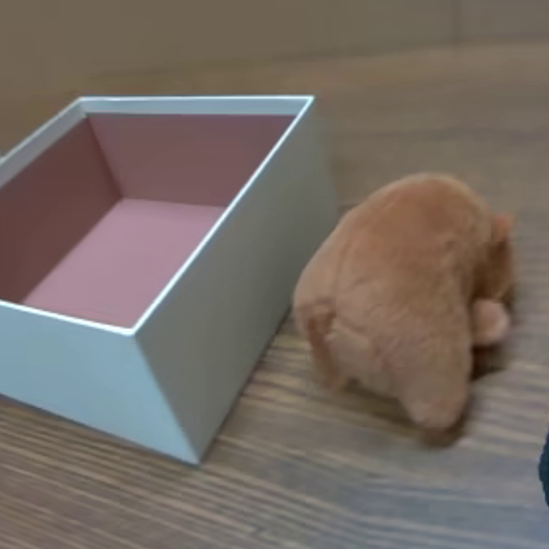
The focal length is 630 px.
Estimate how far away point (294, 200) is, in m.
0.354
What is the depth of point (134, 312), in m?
0.394
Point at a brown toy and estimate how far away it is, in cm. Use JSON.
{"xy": [404, 285], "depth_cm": 25.6}
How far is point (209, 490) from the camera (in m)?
0.284
